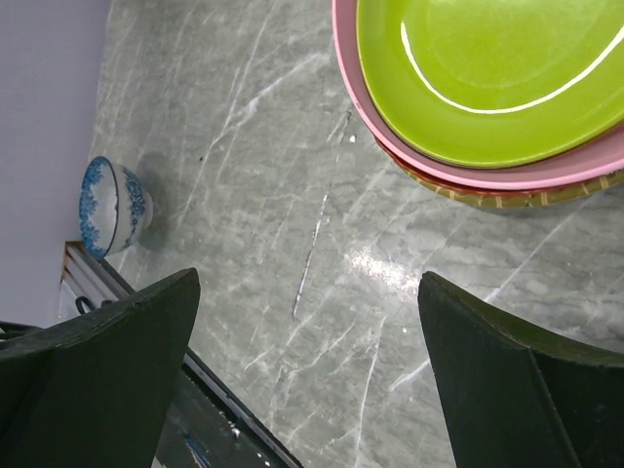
Query: How far sideways must you move the gripper to be aligned with the green plate at <486, 83>?
Result: right by 8.1 cm
Query: Which way is the blue-and-white bowl at <124, 194> from the fingertips, left or right, and how far?
Result: left by 20.8 cm
Query: Estimate the straight-line distance from the gripper tips to the pink plate at <597, 158>.
Result: 12.2 cm
